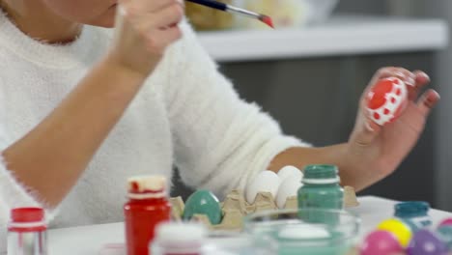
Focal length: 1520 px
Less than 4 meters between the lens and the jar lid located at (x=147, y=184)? Yes
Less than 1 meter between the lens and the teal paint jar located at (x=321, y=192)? No
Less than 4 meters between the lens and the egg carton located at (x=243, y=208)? Yes
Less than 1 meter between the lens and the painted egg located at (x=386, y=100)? No
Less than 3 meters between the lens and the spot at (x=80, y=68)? Yes
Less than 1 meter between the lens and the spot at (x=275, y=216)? No
